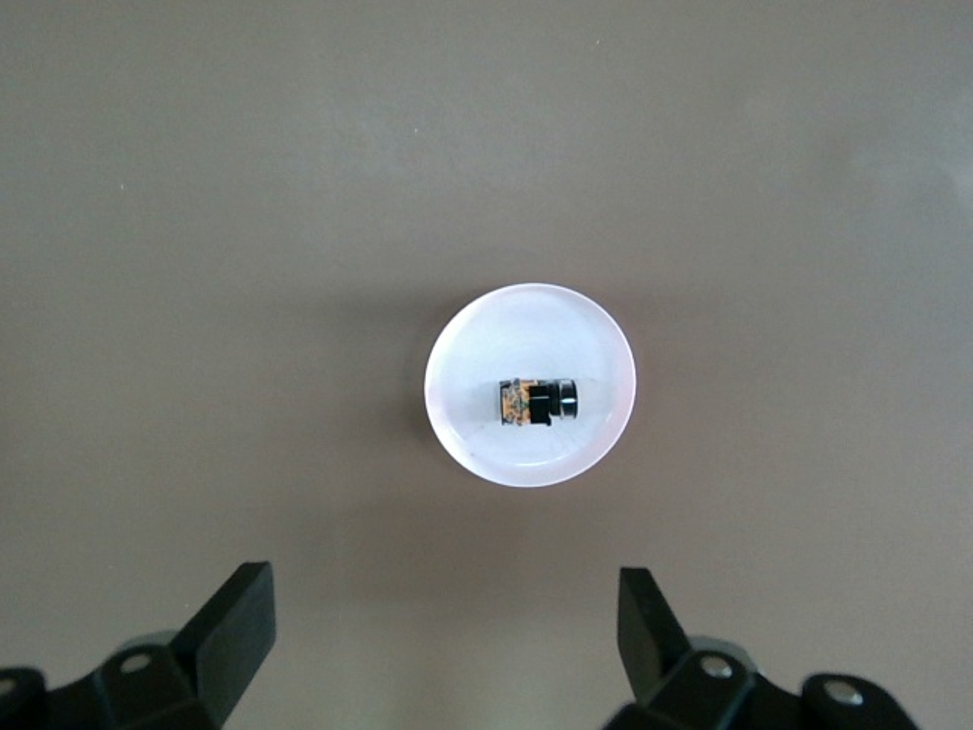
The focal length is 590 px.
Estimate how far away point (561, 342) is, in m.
0.520
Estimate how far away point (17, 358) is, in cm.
49.9
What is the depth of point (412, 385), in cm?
52.7
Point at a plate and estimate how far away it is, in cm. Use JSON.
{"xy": [525, 330], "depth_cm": 51.5}
